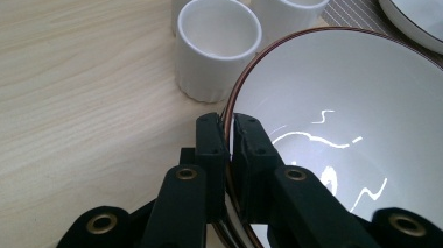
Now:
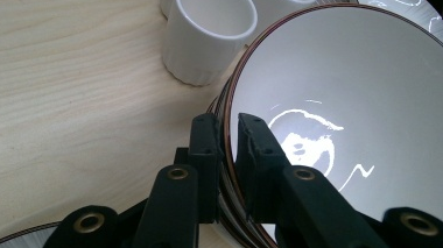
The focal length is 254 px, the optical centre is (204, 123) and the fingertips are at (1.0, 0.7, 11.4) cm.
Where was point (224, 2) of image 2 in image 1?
[228, 22]
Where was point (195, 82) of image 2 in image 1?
[208, 99]
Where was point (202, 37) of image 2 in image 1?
[205, 61]
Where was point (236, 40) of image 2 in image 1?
[238, 59]
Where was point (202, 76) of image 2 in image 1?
[214, 94]
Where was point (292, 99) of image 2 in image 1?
[296, 119]
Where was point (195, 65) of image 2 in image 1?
[205, 85]
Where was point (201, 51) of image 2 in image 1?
[207, 73]
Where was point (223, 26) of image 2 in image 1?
[226, 46]
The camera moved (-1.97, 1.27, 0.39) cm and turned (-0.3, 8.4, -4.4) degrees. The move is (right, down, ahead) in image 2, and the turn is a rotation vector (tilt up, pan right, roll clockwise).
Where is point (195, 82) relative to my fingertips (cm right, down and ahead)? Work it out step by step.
Match in image 1: (208, 99)
Lens distortion: small
Corrected for the turn = (208, 99) rotated by (0.3, -8.4, 4.4) degrees = (173, 96)
Disparity in x = 173 - 195 = -22 px
Pixels from centre = 173 - 204 = -31 px
Depth = (focal length · move right - pixels from centre · move ahead) / disparity = (254 · (-1.97) - (-31) · 0.39) / (-22) = (-500.38 - (-12.09)) / (-22) = -488.29 / (-22) = 22.2 cm
Right of the camera = (x - centre x) · depth / focal length = (195 - 204) · 22.2 / 254 = -0.8 cm
Down from the camera = (y - centre y) · depth / focal length = (82 - 123) · 22.2 / 254 = -3.6 cm
From the fingertips = (right, down, depth) - fingertips = (-0.8, -3.6, 22.2) - (1.0, 0.7, 11.4) = (-1.8, -4.3, 10.8) cm
Is that point where the fingertips would close? no
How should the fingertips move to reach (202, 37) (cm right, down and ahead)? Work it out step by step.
Match in image 1: (205, 61)
Lens distortion: small
Corrected for the turn = (205, 61) rotated by (0.3, -8.4, 4.4) degrees = (172, 58)
Disparity in x = 172 - 202 = -30 px
Pixels from centre = 172 - 204 = -32 px
Depth = (focal length · move right - pixels from centre · move ahead) / disparity = (254 · (-1.97) - (-32) · 0.39) / (-30) = (-500.38 - (-12.48)) / (-30) = -487.9 / (-30) = 16.3 cm
Right of the camera = (x - centre x) · depth / focal length = (202 - 204) · 16.3 / 254 = -0.1 cm
Down from the camera = (y - centre y) · depth / focal length = (37 - 123) · 16.3 / 254 = -5.5 cm
From the fingertips = (right, down, depth) - fingertips = (-0.1, -5.5, 16.3) - (1.0, 0.7, 11.4) = (-1.1, -6.2, 4.9) cm
Is that point where the fingertips would close? no
